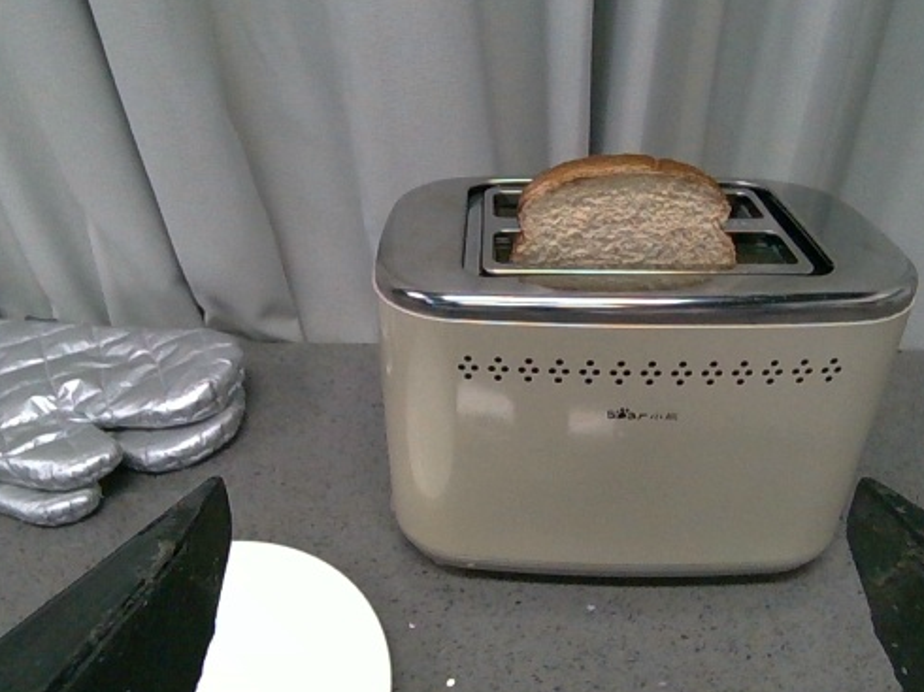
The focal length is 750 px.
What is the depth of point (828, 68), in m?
0.52
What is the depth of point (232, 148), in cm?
55.5
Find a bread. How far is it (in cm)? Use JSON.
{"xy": [606, 212], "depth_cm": 33.6}
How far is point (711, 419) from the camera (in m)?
0.35
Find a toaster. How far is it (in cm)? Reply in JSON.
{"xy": [594, 423], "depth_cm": 34.8}
